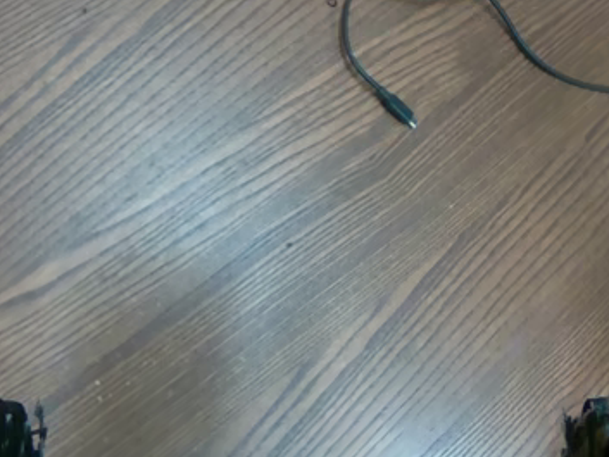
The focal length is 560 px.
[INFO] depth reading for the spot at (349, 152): 0.424 meters
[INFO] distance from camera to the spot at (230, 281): 0.397 meters
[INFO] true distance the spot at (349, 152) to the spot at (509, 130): 0.137 meters
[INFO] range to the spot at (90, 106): 0.389 meters
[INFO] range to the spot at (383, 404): 0.412 meters
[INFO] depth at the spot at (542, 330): 0.443 meters
